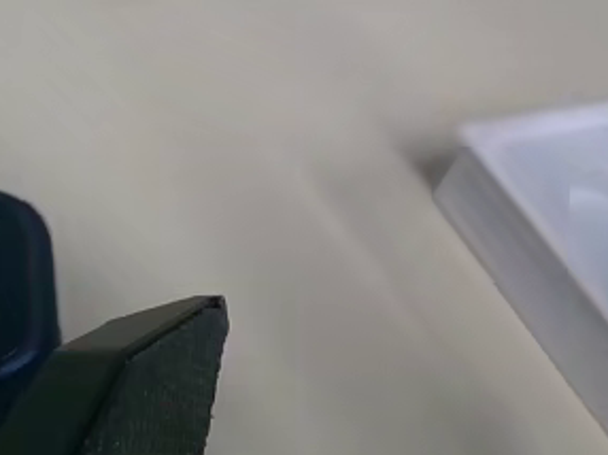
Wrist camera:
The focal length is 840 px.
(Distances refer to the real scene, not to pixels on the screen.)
point <171, 354> to point <562, 154> straight line	18.4 centimeters
nearest to cam (point <171, 354>|point <562, 154>)	point <171, 354>
depth to point <262, 217>	21.2 centimeters
camera range to point <362, 324>	19.9 centimeters
